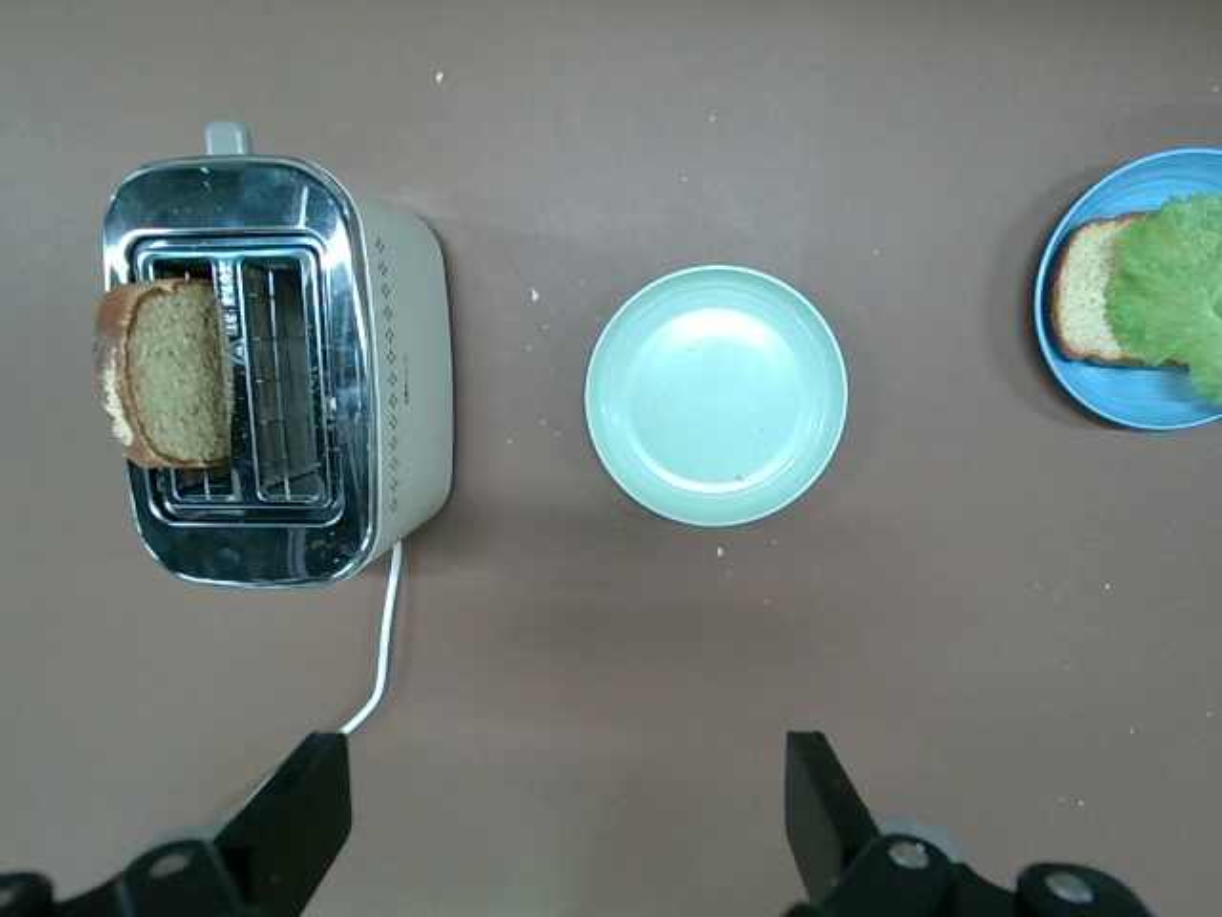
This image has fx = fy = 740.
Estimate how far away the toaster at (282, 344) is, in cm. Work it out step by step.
Actual size ≈ 24.5 cm
Edge pixels: (261, 155), (310, 585)
Apparent size = √((310 − 261)² + (585 − 155)²) = 433 px
Distance = focal length × actual size / apparent size = 740 × 24.5 / 433 = 41.9 cm
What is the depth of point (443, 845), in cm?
66.8
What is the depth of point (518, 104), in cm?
56.2
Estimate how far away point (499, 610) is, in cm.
62.8
